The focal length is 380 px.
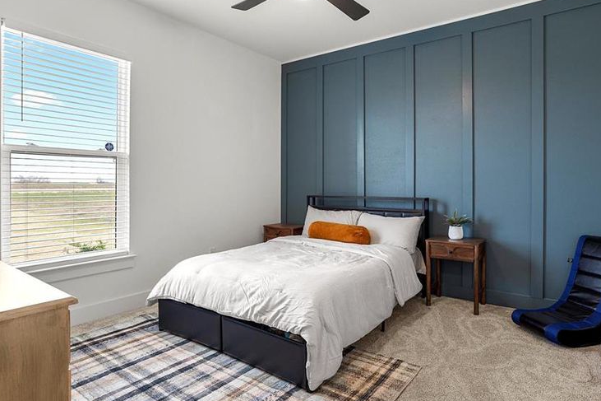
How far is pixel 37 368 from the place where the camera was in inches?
44.7

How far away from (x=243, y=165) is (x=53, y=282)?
2.33m

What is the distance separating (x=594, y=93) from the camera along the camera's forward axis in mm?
3164

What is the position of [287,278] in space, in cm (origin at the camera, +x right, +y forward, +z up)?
(-8, 253, -51)

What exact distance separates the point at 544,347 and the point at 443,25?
10.4 ft

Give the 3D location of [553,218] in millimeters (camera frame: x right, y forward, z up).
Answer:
(2316, 3381, -165)

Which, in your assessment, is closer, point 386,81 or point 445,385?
point 445,385

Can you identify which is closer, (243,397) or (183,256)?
(243,397)

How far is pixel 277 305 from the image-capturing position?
2.37 meters

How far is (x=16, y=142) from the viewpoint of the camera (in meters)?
2.95

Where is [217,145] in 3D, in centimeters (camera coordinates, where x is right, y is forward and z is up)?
(-95, 444, 64)

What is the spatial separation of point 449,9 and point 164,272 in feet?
12.6

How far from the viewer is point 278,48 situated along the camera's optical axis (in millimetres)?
4792

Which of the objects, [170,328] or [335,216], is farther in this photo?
[335,216]

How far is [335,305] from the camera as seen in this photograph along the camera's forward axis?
94.4 inches

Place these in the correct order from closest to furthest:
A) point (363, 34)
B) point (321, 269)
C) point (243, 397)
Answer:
1. point (243, 397)
2. point (321, 269)
3. point (363, 34)

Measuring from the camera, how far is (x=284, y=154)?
533 centimetres

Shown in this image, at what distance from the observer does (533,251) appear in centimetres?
348

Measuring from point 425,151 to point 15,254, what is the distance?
380cm

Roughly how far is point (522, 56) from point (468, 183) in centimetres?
129

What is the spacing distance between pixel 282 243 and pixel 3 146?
2.39 m

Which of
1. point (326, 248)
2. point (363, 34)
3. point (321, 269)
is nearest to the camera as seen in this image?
point (321, 269)

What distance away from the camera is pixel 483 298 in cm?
372
